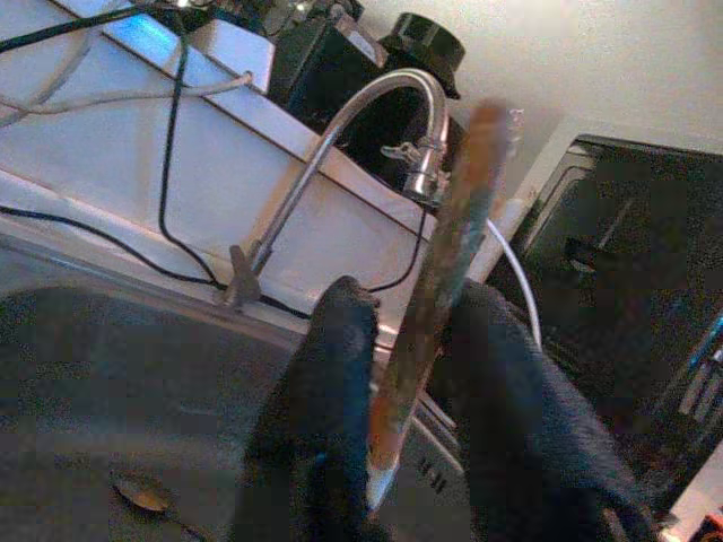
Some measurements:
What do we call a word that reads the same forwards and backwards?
It is called a palindrome.
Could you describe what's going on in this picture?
Two dark gripper fingers hold a worn, stick-like object up over a sink, with a curved faucet, some cables and a spoon also in view.
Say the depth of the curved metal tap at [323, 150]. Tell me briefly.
The depth is 20.9 inches.
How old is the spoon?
The photo can't tell.
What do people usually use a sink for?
A sink is normally used for washing things such as dishes and hands.
